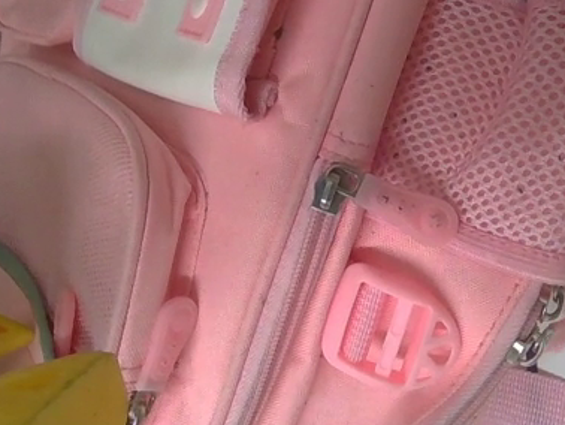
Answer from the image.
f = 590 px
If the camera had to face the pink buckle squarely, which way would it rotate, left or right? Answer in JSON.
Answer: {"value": "right"}
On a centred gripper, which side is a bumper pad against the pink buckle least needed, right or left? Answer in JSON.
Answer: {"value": "left"}
